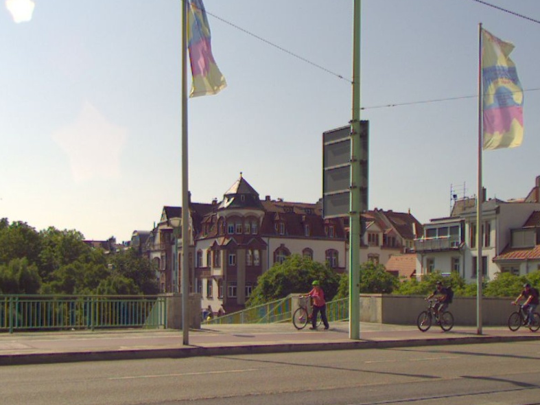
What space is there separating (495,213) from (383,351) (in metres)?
48.6

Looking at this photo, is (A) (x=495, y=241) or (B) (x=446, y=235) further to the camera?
(B) (x=446, y=235)

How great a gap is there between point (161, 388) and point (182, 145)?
8.45 metres

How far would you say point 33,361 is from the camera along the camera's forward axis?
41.8 feet

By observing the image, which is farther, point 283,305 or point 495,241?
point 495,241

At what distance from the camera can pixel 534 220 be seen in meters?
58.9

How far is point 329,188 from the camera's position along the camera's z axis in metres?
21.2

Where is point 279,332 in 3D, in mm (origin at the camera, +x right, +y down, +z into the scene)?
(245, 3501, 18812)

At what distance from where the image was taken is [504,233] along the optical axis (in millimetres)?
61803

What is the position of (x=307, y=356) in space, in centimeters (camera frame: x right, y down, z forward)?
(80, 316, 1430)

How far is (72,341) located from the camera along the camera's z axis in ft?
49.2

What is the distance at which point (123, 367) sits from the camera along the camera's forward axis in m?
12.0

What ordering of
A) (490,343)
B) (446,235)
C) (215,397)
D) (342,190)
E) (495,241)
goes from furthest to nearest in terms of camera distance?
(446,235), (495,241), (342,190), (490,343), (215,397)

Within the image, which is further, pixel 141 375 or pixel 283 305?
pixel 283 305

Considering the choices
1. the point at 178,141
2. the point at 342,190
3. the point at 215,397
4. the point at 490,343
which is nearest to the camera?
the point at 215,397

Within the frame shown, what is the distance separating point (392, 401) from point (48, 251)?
74918mm

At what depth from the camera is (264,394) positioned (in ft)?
27.4

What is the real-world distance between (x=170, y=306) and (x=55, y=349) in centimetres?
742

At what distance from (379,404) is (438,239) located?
194 feet

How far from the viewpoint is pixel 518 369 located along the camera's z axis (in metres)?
11.5

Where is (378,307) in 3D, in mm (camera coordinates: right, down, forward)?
(4170, 3913, 26414)

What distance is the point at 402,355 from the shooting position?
575 inches

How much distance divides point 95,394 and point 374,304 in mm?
19135
